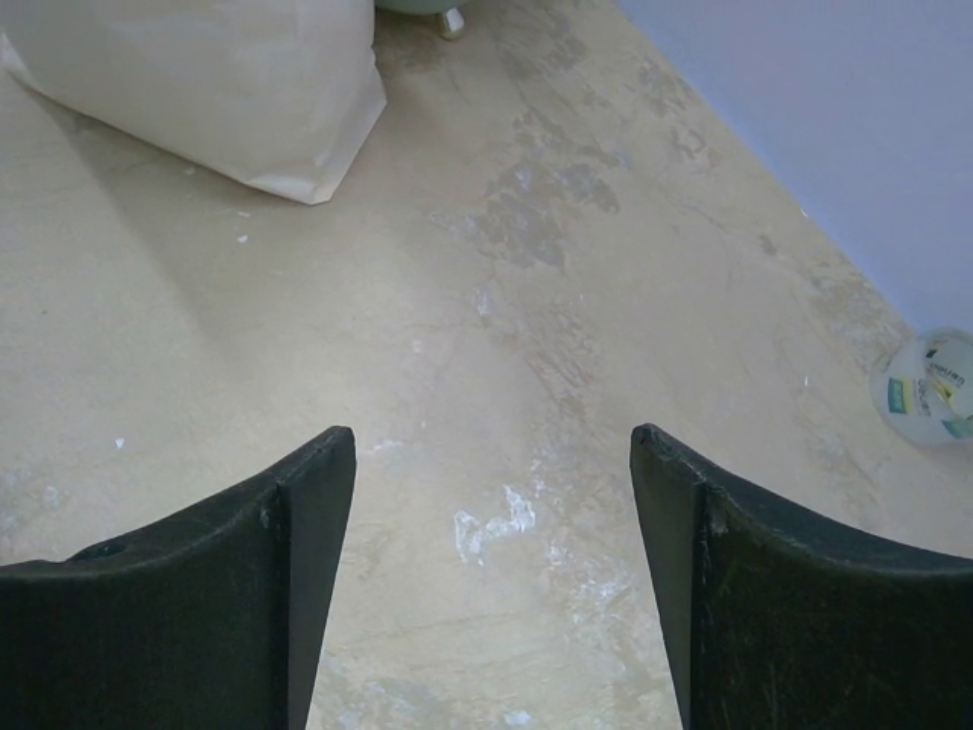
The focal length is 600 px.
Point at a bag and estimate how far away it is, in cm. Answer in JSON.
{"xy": [262, 90], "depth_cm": 35.2}
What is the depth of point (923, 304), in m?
0.55
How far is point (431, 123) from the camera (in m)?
0.52
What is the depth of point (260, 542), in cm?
9.0
